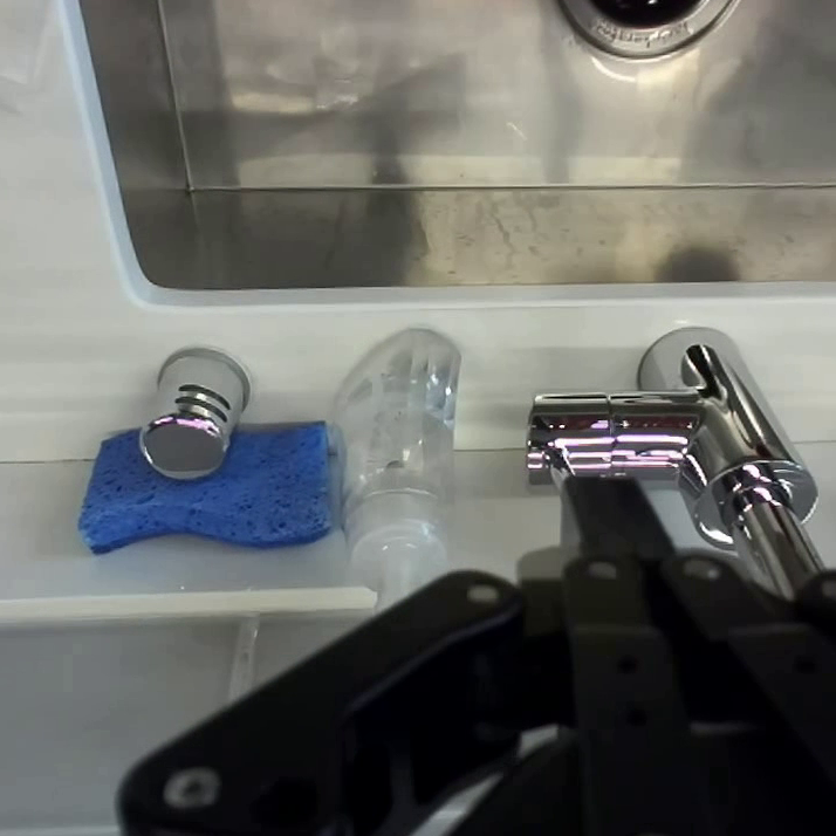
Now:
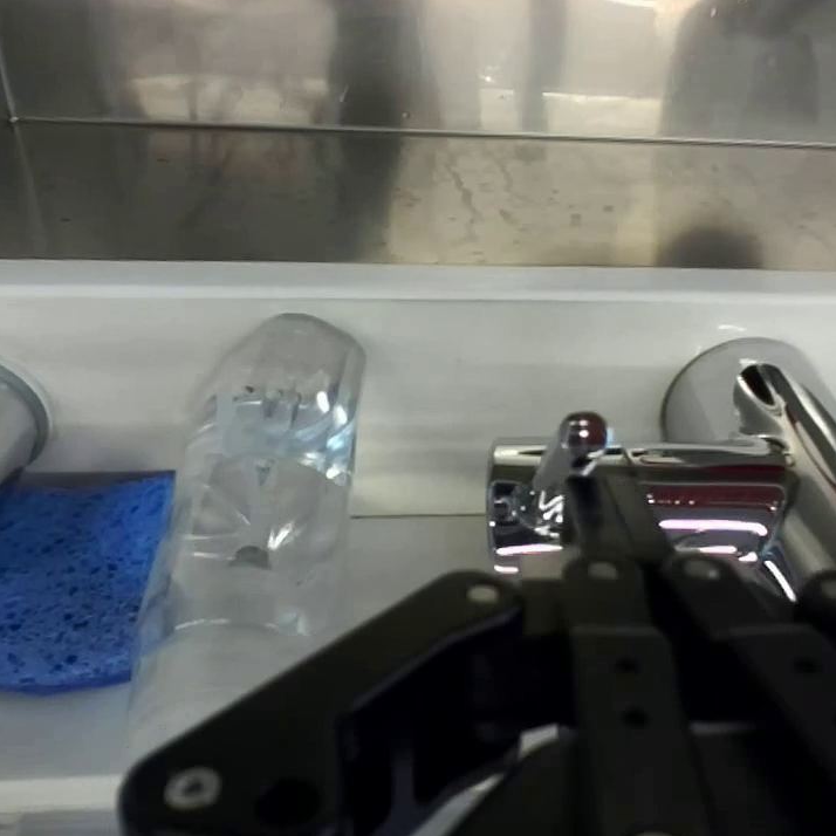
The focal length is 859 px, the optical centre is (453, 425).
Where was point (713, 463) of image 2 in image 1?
[664, 404]
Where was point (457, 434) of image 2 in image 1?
[505, 394]
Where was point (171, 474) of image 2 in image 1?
[322, 423]
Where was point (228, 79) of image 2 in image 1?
[335, 157]
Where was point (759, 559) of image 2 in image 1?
[686, 455]
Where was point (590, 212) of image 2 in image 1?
[591, 245]
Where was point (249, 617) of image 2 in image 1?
[398, 484]
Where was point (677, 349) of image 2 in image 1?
[646, 335]
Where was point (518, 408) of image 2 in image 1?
[543, 375]
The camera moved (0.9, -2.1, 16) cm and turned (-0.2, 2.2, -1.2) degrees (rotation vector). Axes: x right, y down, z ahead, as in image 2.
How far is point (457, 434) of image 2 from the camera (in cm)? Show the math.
Same point in image 1: (505, 394)
Lens distortion: small
With the camera's turn undone = (505, 394) rotated by (0.2, -2.2, 1.2) degrees = (473, 392)
Shift in y = 392 - 434 = -42 px
Pixels from centre = 392 - 425 = -33 px
Depth = (focal length · move down - pixels from centre · move ahead) / shift = (859 · (-2.1) - (-33) · 16) / (-42) = (-1803.9 - (-528)) / (-42) = -1275.9 / (-42) = 30.4 cm
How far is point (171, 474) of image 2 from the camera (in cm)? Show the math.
Same point in image 1: (322, 423)
Lens distortion: small
With the camera's turn undone = (322, 423) rotated by (0.2, -2.2, 1.2) degrees = (288, 417)
Shift in x = 288 - 171 = 117 px
Pixels from centre = 288 - 453 = -165 px
Depth = (focal length · move right - pixels from centre · move ahead) / shift = (859 · 0.9 - (-165) · 16) / 117 = (773.1 - (-2640)) / 117 = 3413.1 / 117 = 29.2 cm
